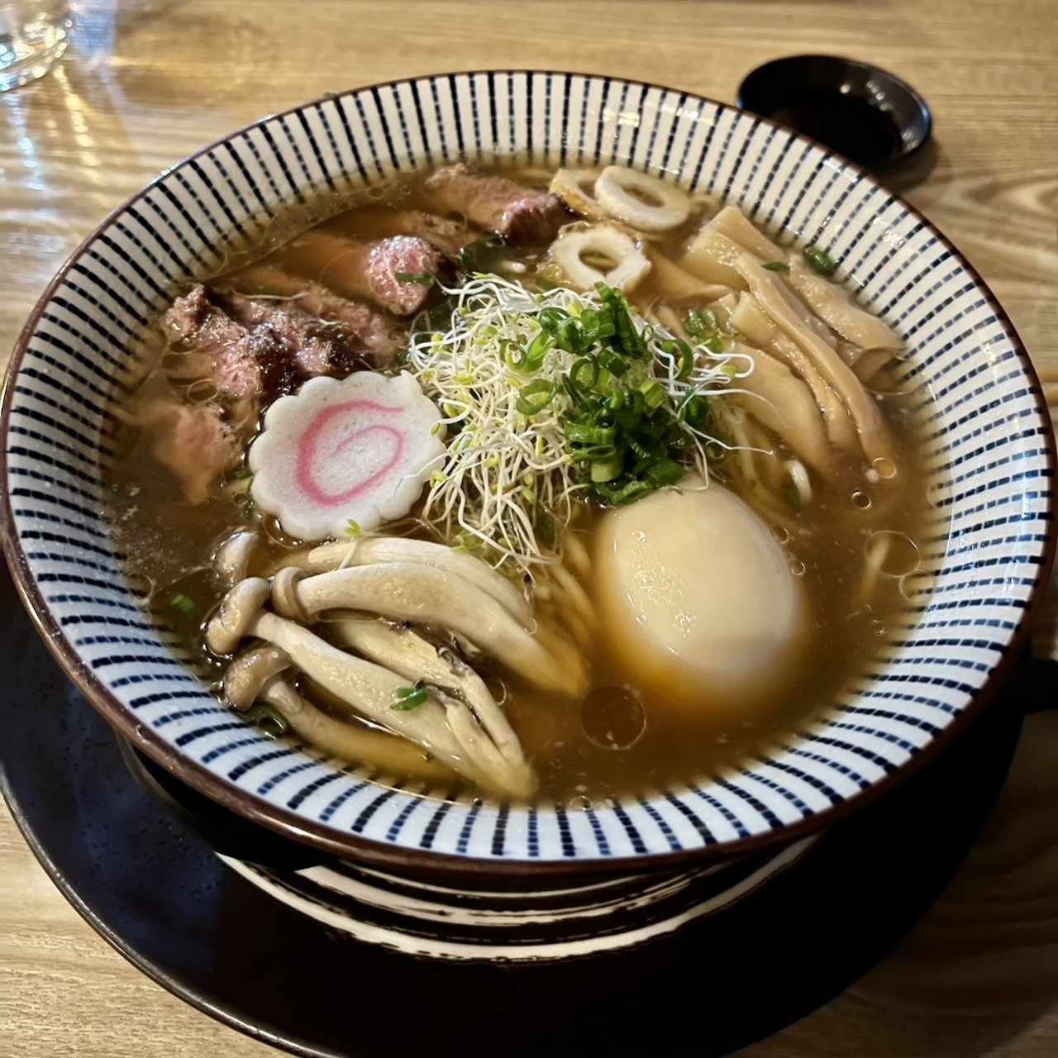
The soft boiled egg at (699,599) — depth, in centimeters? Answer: 27.7cm.
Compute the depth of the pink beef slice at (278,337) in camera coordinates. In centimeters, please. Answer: 32.2cm.
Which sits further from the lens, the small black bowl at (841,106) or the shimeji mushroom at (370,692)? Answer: The small black bowl.
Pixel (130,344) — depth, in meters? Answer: 0.312m.
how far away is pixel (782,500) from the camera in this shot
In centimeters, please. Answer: 30.6cm.
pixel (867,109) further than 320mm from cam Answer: Yes.
